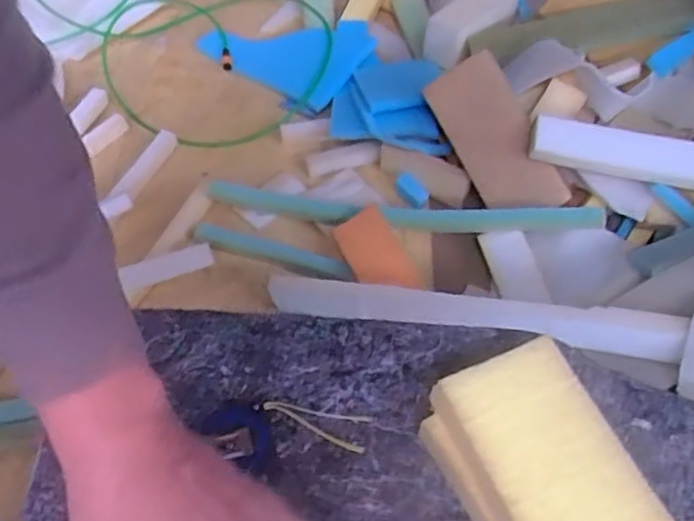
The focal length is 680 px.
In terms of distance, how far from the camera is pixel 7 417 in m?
1.126

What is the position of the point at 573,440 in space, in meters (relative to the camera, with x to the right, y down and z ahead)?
(0.133, 0.106, 0.398)

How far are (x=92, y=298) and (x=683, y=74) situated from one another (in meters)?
1.247

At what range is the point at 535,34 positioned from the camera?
4.143ft

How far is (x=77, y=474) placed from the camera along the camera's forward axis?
330 millimetres

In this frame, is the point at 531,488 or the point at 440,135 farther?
the point at 440,135

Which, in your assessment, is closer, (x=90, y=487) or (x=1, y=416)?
(x=90, y=487)

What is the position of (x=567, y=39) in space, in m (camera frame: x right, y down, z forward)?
(0.442, -0.444, 1.360)

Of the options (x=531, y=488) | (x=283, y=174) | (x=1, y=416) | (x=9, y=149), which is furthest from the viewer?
(x=283, y=174)

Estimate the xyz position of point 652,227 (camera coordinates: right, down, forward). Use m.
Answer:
(0.549, -0.059, 1.220)

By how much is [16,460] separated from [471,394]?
985mm

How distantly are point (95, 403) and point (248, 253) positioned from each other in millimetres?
1000

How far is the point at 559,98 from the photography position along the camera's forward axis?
1.277m

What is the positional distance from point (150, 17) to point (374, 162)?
2.443 feet

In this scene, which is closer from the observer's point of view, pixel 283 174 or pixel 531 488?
pixel 531 488

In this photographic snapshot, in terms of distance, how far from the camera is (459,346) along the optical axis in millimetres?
504

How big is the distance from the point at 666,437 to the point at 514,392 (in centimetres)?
15.3

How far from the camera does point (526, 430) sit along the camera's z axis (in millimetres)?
400

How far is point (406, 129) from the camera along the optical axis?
53.51 inches

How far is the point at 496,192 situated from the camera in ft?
4.178

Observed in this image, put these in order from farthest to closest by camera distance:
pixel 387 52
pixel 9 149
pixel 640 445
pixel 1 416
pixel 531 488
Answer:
pixel 387 52 > pixel 1 416 > pixel 640 445 > pixel 531 488 > pixel 9 149

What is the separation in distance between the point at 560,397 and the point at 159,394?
0.772 ft

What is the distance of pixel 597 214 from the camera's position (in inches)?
46.29
